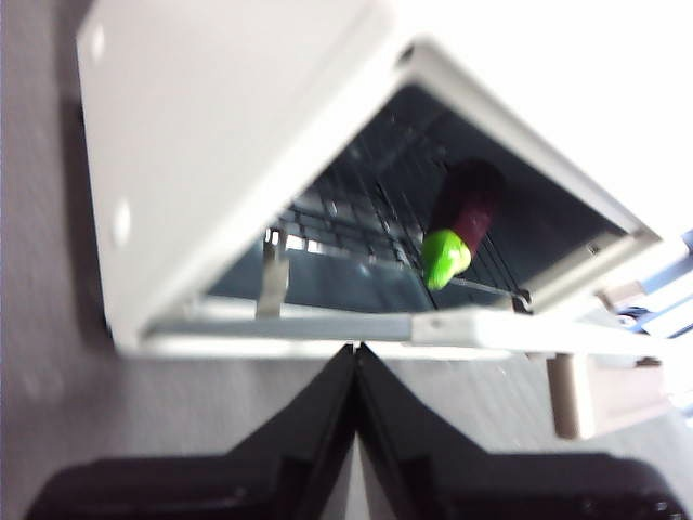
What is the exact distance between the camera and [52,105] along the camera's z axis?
0.299 meters

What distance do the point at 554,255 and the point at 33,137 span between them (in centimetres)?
34.8

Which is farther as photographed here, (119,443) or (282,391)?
(282,391)

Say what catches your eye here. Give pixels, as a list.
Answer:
- eggplant (465, 222)

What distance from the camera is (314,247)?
34.7cm

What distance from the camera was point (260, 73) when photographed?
0.155 meters

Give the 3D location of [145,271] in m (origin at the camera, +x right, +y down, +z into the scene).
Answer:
(-0.080, 0.004, 0.188)

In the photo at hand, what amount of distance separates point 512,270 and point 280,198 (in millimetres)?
275

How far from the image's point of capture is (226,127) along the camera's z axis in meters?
0.164

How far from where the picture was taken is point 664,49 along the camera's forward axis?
217 mm

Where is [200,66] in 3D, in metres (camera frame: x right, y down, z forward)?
(-0.057, -0.071, 0.182)

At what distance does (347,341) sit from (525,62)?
0.358ft

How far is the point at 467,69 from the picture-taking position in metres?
0.139

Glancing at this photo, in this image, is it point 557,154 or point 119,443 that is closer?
point 557,154

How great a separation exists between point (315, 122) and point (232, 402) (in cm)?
18.4

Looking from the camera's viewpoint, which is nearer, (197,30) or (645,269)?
(197,30)

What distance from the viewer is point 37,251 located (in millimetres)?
242

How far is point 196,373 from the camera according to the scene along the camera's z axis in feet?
0.868
